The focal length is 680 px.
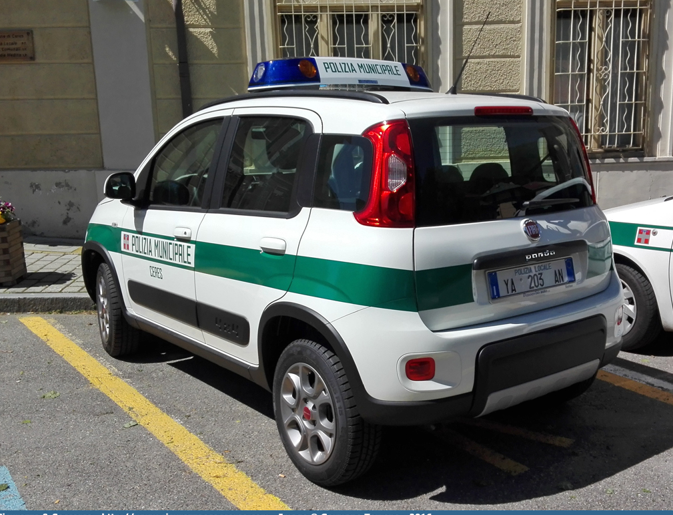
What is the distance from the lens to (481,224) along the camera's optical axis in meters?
2.97

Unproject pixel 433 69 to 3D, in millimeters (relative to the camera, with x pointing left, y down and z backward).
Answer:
(-1277, -2484, -8996)

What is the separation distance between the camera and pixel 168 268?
13.4 ft

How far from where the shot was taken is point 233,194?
3.68 meters

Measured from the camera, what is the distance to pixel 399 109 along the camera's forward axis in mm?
2942

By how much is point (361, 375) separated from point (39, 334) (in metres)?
3.85

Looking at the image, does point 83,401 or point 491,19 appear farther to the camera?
point 491,19

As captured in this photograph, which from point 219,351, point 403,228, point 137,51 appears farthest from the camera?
point 137,51

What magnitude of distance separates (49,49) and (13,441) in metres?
6.47

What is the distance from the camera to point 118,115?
883 cm

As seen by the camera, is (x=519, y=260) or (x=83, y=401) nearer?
(x=519, y=260)

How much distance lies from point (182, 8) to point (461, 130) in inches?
261

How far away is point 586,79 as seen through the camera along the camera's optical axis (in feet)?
30.6

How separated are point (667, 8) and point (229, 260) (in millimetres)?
8208

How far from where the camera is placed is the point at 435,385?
9.22 feet

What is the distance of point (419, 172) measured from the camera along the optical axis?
2.88 metres

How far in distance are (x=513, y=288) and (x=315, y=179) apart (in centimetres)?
103

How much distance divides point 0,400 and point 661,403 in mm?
4109

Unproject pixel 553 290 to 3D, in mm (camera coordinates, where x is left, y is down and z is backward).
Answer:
(-1012, 155, -3169)

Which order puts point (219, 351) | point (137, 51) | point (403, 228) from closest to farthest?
point (403, 228), point (219, 351), point (137, 51)

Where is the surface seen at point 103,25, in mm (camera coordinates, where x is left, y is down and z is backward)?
(2946, -2921, -8607)

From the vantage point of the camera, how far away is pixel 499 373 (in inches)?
115
